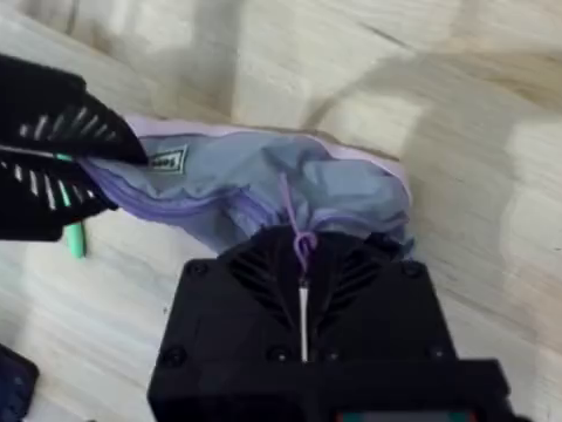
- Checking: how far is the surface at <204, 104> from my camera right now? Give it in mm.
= 308
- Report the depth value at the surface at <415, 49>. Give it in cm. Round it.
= 26
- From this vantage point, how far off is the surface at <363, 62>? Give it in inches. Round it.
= 11
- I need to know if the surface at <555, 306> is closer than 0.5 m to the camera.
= Yes.
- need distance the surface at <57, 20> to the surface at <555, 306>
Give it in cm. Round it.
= 41
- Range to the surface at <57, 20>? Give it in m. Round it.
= 0.32
